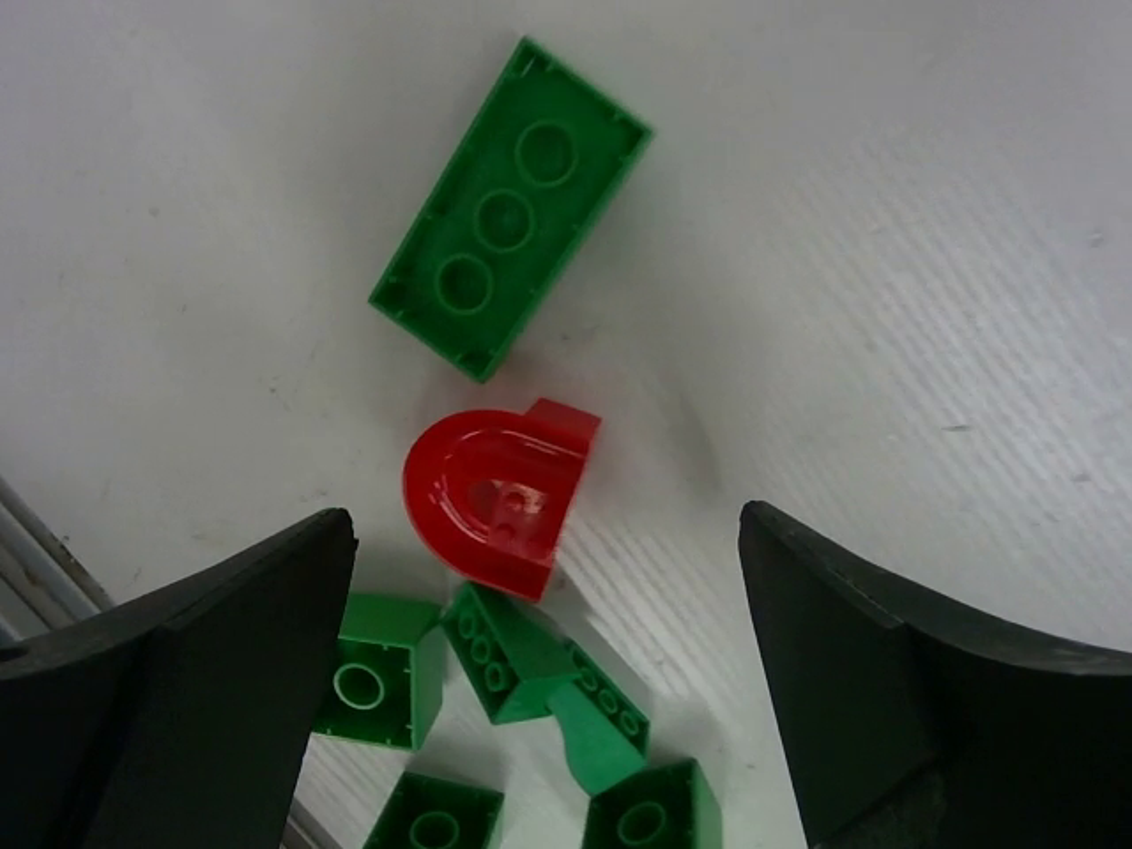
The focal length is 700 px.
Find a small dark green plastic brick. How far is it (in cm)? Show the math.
Location: (549, 149)
Endpoints: (420, 338), (589, 85)
Apparent size = √((589 - 420)² + (338 - 85)²) = 304 px
True size ≈ 6.3 cm
Distance from the camera = focal length × true size / apparent size = 700 × 6.3 / 304 = 14.5 cm
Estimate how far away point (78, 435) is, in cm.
19.2
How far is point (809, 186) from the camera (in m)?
0.144
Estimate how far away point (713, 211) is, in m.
0.148
